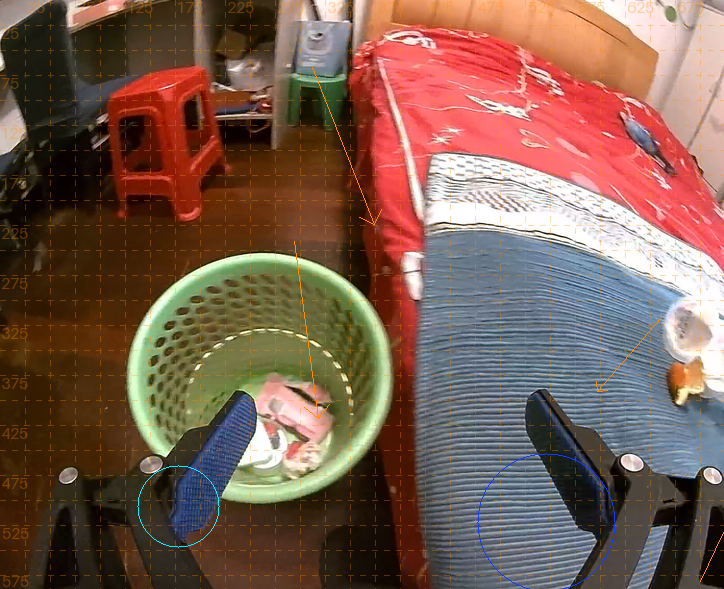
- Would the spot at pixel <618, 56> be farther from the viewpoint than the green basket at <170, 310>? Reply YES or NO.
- YES
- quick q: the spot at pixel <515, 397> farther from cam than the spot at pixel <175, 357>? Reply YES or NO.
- NO
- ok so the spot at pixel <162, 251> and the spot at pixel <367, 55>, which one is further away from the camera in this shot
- the spot at pixel <367, 55>
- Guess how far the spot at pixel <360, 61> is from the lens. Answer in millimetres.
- approx. 1090 mm
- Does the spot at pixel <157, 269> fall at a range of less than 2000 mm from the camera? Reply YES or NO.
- YES
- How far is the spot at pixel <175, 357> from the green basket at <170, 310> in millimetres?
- approx. 66 mm
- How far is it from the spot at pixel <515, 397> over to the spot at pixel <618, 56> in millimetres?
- approx. 2215 mm
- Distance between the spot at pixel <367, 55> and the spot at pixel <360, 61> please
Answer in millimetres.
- approx. 39 mm
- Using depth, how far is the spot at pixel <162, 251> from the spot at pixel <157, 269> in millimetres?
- approx. 76 mm
